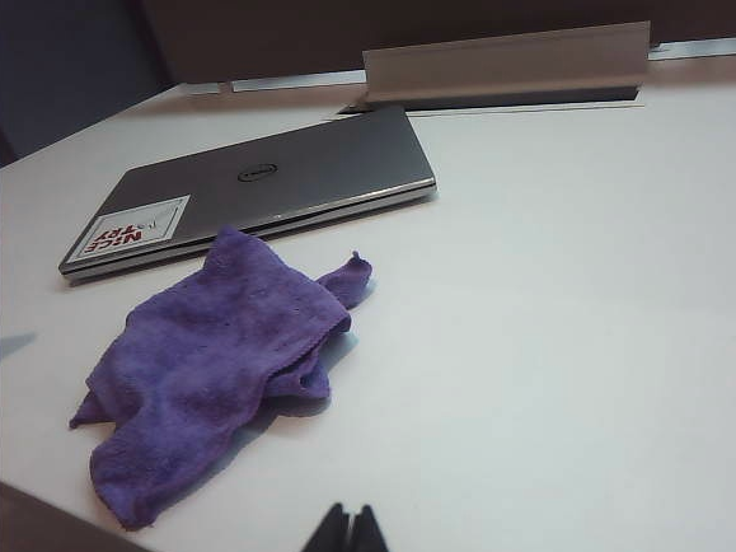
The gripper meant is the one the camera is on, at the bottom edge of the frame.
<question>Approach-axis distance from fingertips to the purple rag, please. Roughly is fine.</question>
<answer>Around 23 cm.</answer>
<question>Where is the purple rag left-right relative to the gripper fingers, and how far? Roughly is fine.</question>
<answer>11 cm left.</answer>
